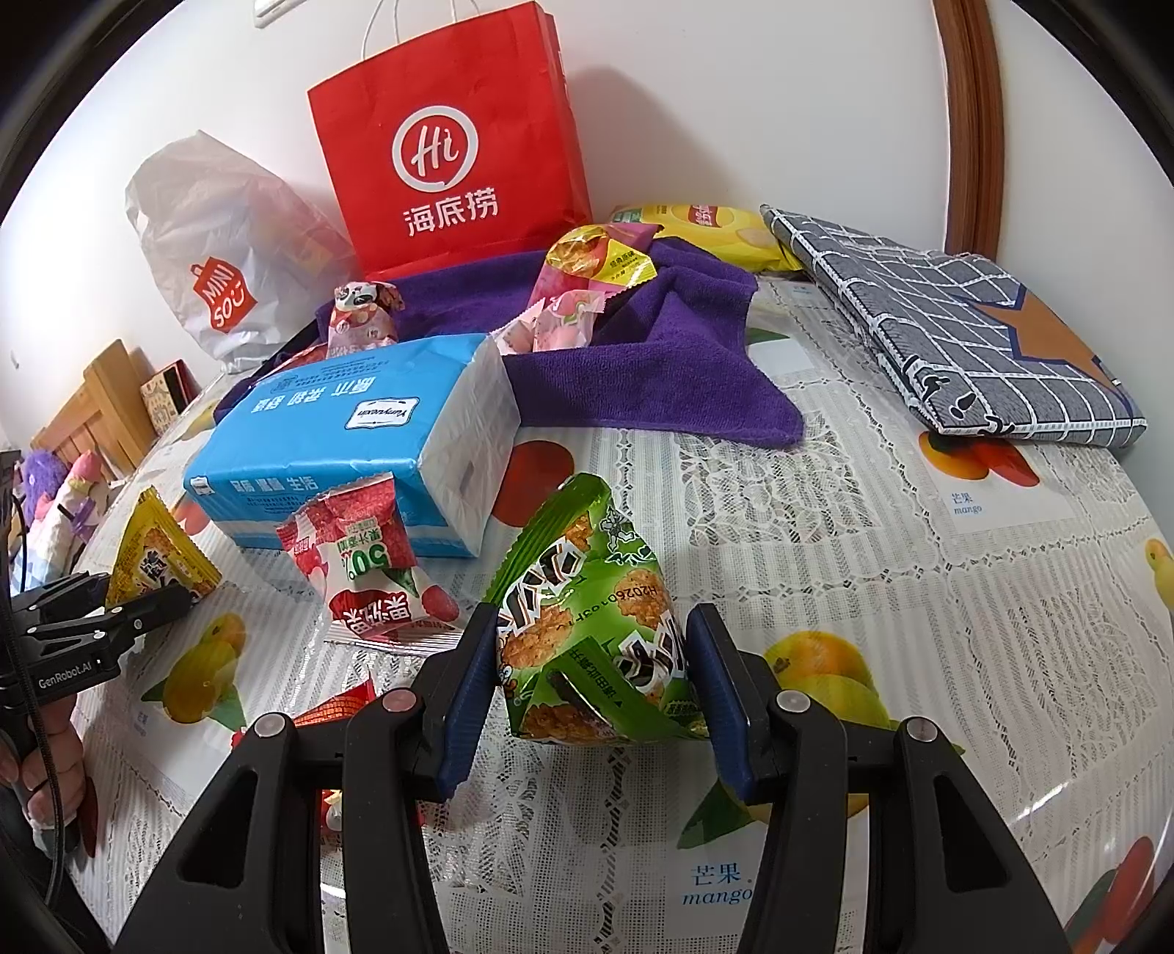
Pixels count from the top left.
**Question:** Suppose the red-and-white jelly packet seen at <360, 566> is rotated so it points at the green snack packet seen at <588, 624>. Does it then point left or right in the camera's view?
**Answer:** right

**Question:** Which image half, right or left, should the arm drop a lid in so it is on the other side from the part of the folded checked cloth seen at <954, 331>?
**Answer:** left

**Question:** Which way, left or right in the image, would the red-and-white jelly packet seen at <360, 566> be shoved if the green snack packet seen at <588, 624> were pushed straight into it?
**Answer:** left

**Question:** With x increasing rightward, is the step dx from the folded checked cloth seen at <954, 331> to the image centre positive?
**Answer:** no

